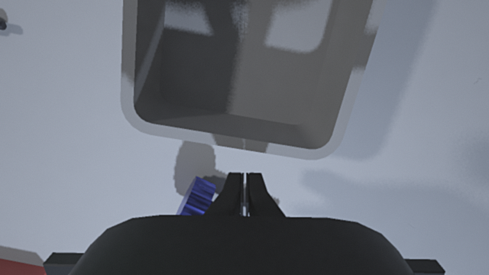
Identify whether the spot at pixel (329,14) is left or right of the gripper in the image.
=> Hmm, right.
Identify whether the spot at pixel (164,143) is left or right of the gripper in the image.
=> Hmm, left.
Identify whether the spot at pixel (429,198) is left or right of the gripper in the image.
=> Hmm, right.
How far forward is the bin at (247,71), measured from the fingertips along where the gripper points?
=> The bin at (247,71): 5.4 cm.
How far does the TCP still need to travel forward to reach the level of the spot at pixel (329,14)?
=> Approx. 5.7 cm.
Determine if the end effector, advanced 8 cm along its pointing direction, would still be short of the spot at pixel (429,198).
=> No
